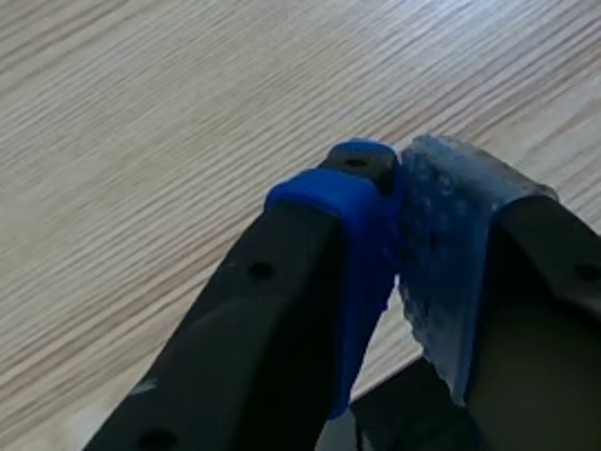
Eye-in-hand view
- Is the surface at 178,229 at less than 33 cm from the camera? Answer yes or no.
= yes
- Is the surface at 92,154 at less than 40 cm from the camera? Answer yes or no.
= yes
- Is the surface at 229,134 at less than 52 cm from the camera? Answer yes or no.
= yes
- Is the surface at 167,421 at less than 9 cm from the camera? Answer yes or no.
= yes
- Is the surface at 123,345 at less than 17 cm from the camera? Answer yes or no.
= no
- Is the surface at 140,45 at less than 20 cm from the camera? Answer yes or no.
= no
